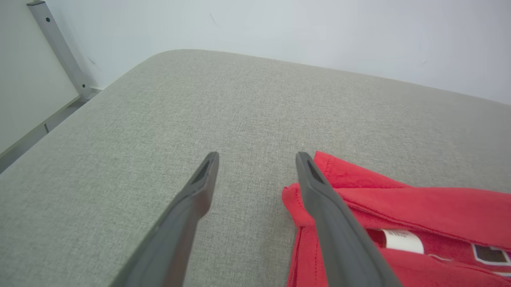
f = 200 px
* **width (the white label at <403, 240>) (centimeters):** 1.3
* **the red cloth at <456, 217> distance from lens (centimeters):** 14.1
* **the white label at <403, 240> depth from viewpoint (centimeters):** 12.7
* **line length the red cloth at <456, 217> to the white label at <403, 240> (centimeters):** 5.8
